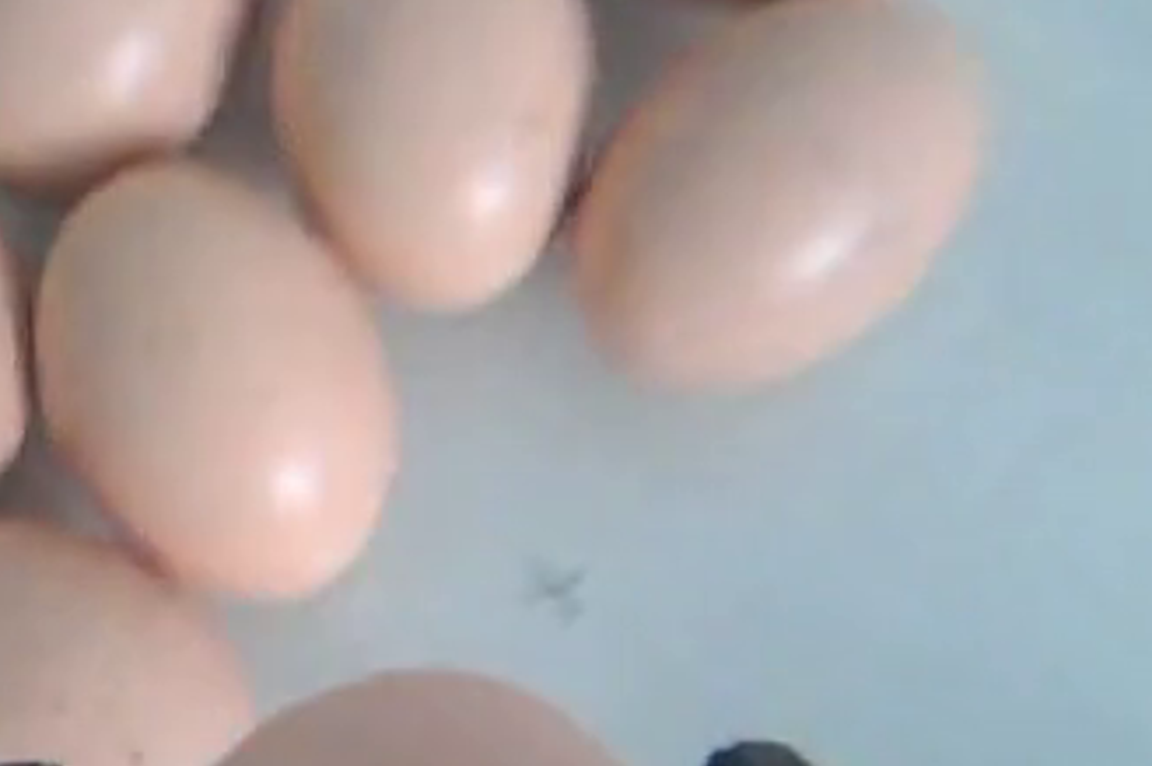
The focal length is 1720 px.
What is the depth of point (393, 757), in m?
0.106
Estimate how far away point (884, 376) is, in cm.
24.7
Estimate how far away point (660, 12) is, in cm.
23.8
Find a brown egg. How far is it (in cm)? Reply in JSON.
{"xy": [432, 36], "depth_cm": 21.3}
